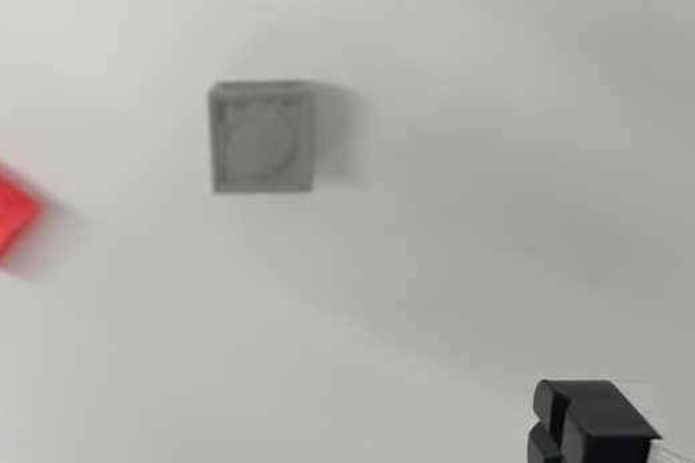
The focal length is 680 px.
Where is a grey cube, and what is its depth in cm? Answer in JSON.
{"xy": [262, 143], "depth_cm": 35.3}
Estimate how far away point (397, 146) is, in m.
0.406
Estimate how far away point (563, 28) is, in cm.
38.7
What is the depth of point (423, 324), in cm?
43.7
